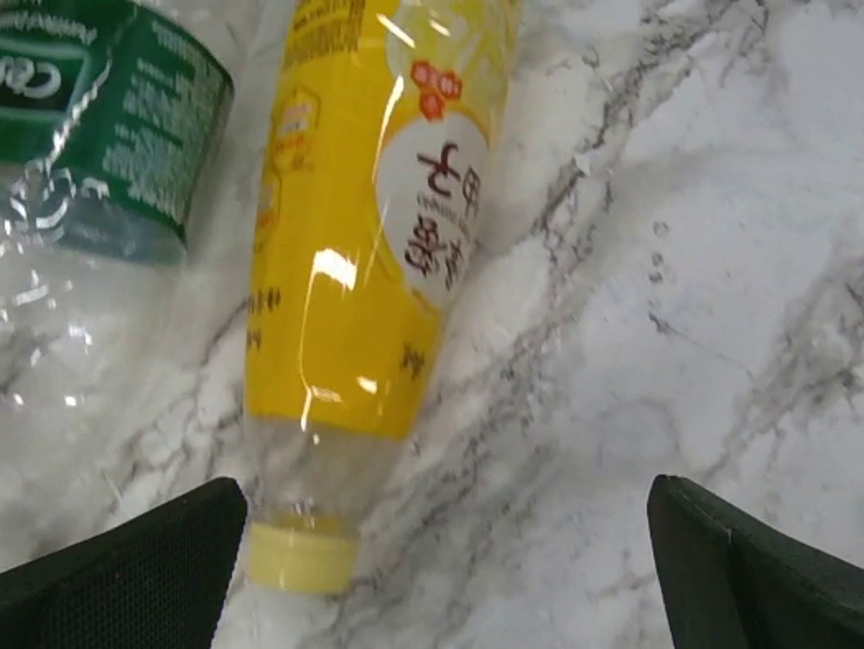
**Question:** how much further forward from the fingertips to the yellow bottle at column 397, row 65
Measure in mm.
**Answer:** About 106mm.

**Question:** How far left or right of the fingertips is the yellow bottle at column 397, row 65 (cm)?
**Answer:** Left by 1.3cm.

